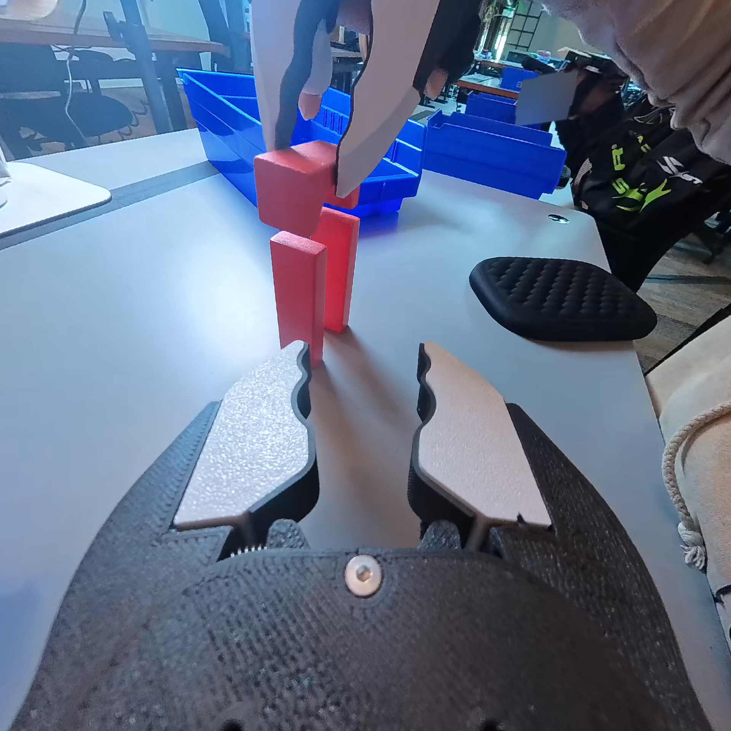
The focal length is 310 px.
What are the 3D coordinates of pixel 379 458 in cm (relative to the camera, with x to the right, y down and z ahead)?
(0.9, 5.7, 18.7)

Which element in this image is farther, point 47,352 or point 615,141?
point 615,141

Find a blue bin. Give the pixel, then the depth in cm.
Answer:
(221,118), 35.9 cm

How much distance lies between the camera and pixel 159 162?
0.455 metres

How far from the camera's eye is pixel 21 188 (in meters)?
0.339

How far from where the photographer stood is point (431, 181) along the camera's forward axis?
57.1 centimetres

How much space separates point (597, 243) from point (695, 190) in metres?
0.499

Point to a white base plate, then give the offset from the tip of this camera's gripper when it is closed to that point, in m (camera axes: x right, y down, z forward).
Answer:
(47,198), offset (-0.345, -0.173, 0.189)

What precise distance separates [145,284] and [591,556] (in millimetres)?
331

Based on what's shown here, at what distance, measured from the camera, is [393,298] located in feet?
0.991

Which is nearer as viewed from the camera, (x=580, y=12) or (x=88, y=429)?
(x=88, y=429)

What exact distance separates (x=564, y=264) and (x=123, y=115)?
7.522ft

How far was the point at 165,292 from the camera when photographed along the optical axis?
0.859 ft

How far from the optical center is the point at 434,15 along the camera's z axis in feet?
0.381

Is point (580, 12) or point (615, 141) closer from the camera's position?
point (580, 12)

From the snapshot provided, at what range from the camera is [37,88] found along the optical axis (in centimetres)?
140.7

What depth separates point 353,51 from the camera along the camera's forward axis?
117.47 inches

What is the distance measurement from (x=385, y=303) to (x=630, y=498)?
0.228 meters

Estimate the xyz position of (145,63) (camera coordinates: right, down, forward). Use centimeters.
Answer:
(-37.9, -52.0, 52.7)

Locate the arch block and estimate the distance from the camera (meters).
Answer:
[291,190], 0.144 meters
